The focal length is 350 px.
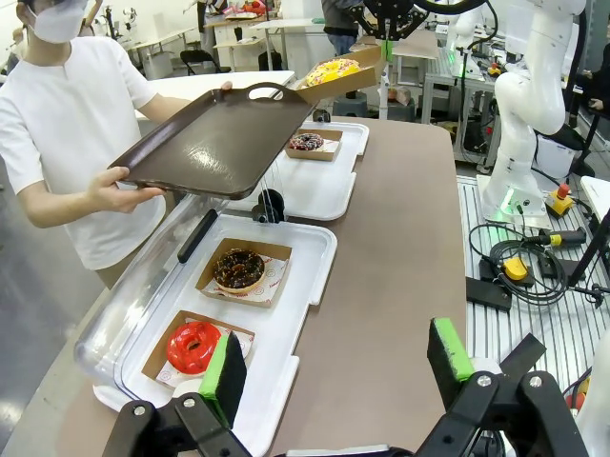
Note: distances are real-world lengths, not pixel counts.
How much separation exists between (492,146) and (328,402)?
2.391 metres

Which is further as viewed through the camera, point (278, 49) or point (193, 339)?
point (278, 49)

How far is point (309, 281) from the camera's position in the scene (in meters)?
0.607

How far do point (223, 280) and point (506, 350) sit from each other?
1.941 ft

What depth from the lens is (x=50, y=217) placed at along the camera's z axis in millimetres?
507

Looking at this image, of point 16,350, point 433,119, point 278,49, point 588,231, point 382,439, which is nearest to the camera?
point 382,439

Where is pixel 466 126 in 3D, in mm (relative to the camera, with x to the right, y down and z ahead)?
(1324, -862, 2406)

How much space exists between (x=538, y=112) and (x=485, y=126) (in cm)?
200.2

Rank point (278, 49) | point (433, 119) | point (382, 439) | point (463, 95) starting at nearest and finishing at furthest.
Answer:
point (382, 439) → point (463, 95) → point (433, 119) → point (278, 49)

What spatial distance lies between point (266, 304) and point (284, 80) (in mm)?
1315

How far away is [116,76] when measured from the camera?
63.3 cm

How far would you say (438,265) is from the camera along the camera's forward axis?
65.0 centimetres

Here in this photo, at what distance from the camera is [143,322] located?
524 millimetres

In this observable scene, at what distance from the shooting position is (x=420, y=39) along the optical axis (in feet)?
7.715

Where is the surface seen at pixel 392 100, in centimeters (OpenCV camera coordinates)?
(70.1, -100.8, 237.6)

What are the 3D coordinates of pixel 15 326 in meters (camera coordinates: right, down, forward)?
(-1.597, 0.511, 1.441)

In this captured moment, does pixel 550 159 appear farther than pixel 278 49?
No

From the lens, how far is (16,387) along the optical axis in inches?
46.33

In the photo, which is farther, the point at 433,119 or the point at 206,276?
the point at 433,119

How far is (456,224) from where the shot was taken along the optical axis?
749 mm

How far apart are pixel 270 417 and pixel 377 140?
87.5cm

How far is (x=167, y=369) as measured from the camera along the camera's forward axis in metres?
0.472

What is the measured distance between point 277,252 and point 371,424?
1.141 ft
